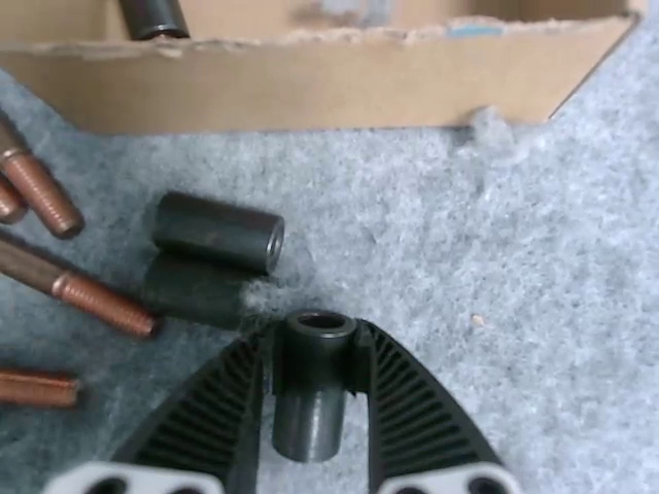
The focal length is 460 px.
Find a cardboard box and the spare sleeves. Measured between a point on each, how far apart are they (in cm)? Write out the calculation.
Cardboard box: at (310, 82), depth ~ 12.1 cm
Spare sleeves: at (218, 232), depth ~ 12.7 cm
Gap in the image plane ~ 4.6 cm
Depth gap = 12.7 - 12.1 = 0.6 cm
Distance = sqrt(gap in the image plane**2 + depth gap**2) = sqrt(4.6**2 + 0.6**2) = 4.6 cm
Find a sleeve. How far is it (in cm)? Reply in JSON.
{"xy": [312, 395], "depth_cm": 11.1}
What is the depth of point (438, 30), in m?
0.101
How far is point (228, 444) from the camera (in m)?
0.083
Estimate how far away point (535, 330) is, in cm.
13.6
